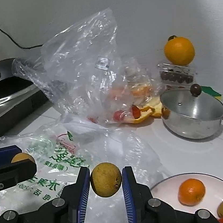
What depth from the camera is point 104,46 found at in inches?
14.51

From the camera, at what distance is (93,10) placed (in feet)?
1.803

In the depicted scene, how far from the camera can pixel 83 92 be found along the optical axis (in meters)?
0.380

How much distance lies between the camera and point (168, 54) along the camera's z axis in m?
0.464

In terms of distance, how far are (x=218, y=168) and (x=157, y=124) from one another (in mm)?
190

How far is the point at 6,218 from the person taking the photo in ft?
0.177

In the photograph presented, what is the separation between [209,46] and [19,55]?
84.9cm

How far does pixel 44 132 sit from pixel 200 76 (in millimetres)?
571

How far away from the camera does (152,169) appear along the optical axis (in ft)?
0.676

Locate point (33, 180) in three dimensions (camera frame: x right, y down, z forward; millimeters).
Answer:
(-143, 124, 256)

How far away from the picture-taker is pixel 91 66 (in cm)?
37.6

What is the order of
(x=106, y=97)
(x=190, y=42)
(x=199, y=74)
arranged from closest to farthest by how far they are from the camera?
(x=106, y=97), (x=190, y=42), (x=199, y=74)

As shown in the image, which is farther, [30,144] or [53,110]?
[53,110]

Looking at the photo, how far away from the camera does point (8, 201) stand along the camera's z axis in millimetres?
210

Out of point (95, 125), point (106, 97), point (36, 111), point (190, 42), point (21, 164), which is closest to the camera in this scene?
point (21, 164)

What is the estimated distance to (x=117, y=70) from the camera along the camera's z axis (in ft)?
1.258

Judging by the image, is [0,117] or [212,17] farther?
[212,17]

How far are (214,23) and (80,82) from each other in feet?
1.724

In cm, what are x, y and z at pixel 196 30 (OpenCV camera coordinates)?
(30.6, -30.1, 49.0)

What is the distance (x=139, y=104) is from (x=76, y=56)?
0.205 meters

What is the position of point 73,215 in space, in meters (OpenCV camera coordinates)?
(-0.018, 0.050, 0.066)

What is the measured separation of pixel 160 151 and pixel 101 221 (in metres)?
0.183

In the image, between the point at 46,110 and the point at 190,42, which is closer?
the point at 190,42
